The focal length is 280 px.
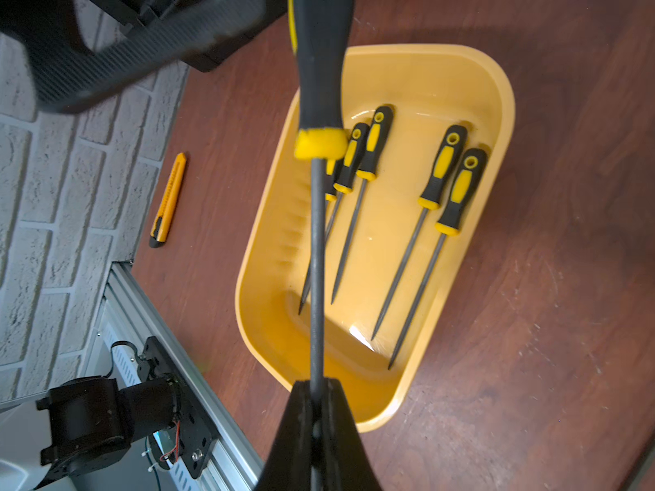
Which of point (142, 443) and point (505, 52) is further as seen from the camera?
point (142, 443)

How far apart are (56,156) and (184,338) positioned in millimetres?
342

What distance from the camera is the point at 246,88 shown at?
0.368 metres

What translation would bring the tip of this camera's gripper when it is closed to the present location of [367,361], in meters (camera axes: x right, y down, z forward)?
(0.037, 0.045, 0.150)

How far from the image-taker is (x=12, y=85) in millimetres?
360

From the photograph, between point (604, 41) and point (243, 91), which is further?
point (243, 91)

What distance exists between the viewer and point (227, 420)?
347mm

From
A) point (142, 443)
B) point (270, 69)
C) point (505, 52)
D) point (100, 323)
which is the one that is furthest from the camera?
point (100, 323)

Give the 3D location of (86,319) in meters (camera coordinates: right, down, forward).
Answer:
(-0.506, 0.145, 0.563)

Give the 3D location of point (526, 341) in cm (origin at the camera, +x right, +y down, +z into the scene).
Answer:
(13.4, 6.0, 19.1)

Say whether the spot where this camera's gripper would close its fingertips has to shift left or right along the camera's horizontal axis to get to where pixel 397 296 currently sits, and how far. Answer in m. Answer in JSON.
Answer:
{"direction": "right", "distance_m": 0.062}

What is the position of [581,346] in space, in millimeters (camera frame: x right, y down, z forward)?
(157, 58, 177)

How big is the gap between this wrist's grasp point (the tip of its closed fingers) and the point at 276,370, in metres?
0.135

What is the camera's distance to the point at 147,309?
477 millimetres

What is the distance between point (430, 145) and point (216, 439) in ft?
1.305

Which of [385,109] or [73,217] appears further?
[73,217]

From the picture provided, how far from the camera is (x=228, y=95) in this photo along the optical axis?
391 mm

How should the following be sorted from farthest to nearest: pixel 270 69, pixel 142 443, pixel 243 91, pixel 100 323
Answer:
1. pixel 100 323
2. pixel 142 443
3. pixel 243 91
4. pixel 270 69

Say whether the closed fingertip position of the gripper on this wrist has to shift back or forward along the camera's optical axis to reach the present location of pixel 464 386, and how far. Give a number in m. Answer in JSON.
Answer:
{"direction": "forward", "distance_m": 0.113}

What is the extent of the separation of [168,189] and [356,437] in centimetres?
47.9

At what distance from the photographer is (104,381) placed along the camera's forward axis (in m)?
0.314

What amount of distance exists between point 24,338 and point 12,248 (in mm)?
173

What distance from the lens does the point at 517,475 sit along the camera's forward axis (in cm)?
18.9

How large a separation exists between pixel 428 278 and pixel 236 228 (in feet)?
0.813

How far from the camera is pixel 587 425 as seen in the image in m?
0.173

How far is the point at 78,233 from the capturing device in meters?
0.490
